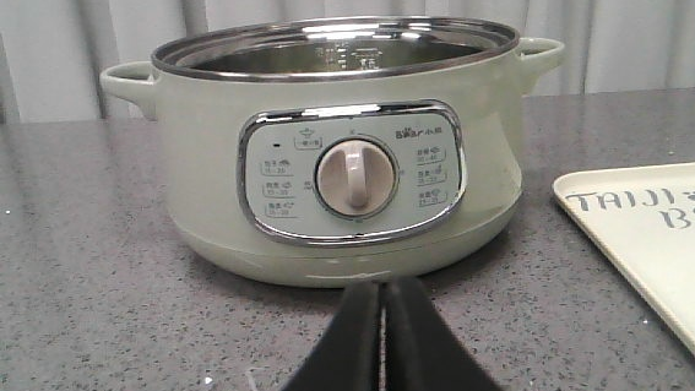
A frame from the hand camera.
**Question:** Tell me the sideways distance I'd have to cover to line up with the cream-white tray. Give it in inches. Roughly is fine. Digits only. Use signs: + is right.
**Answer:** 8

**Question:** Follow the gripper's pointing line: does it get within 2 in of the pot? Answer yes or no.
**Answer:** yes

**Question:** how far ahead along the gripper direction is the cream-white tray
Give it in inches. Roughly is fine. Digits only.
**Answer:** 10

